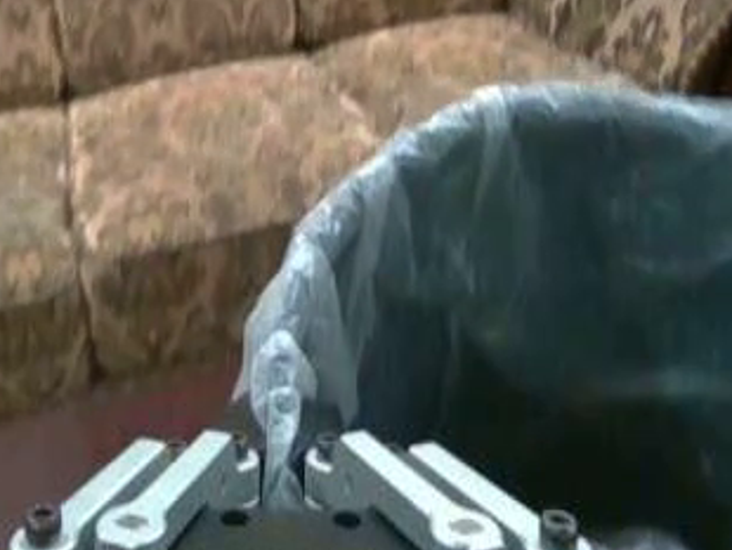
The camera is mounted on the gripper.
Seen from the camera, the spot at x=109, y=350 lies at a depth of 1.2 m.
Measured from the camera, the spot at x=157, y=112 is 1.5 m away.
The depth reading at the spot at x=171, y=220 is 1.2 m.
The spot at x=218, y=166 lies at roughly 1.3 m from the camera.
